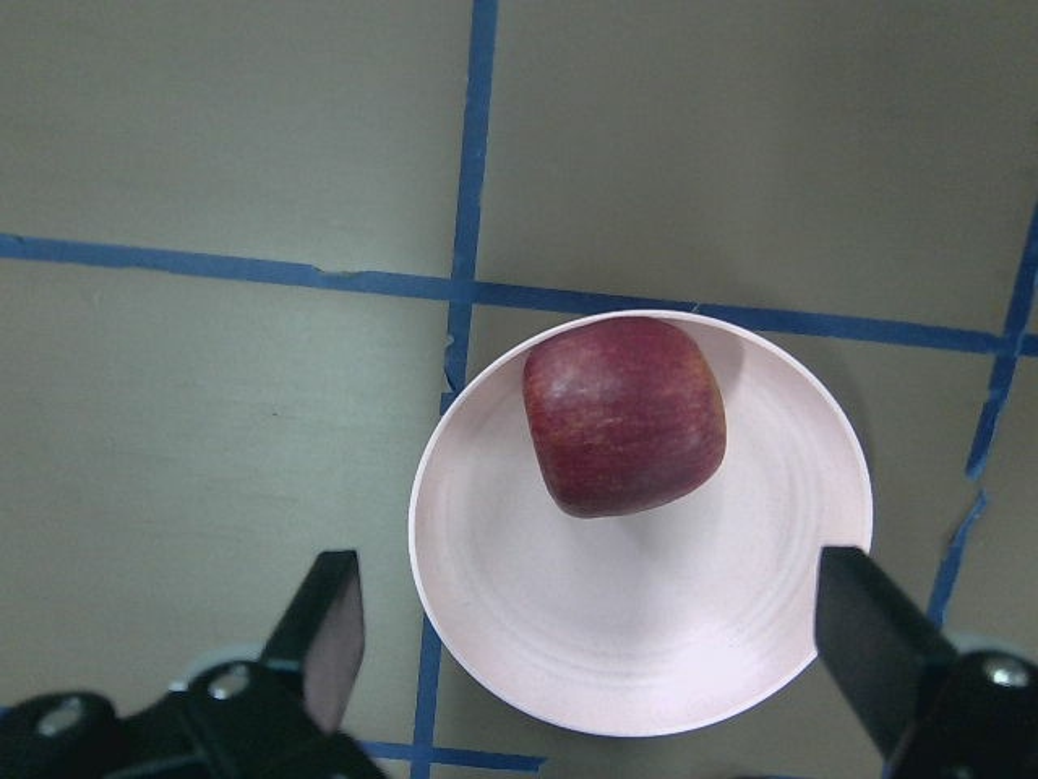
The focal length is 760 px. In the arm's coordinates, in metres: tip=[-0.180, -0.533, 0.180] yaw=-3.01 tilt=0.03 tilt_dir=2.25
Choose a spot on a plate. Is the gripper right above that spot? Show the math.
Plate: at (651, 624)
Spot straight below the gripper: (567, 430)
Error right in the picture ≈ 0.042 m
Error up in the picture ≈ -0.120 m
Picture right, in the arm's axes = (cos(yaw), sin(yaw)) = (cos(-3.01), sin(-3.01)) = (-0.991, -0.131)
Picture up, in the arm's axes = (-sin(yaw), cos(yaw)) = (0.131, -0.991)
Move = error right × picture right + error up × picture up = 0.042 × (-0.991, -0.131) + (-0.120) × (0.131, -0.991) = (-0.057, 0.113) m
Target = tip + move = (-0.180, -0.533) + (-0.057, 0.113) = (-0.237, -0.420) m
Length of the move = √((-0.057)² + 0.113²) = 0.127 m
Lined up (within 0.02 m)? 0.127 ≥ 0.02, so no
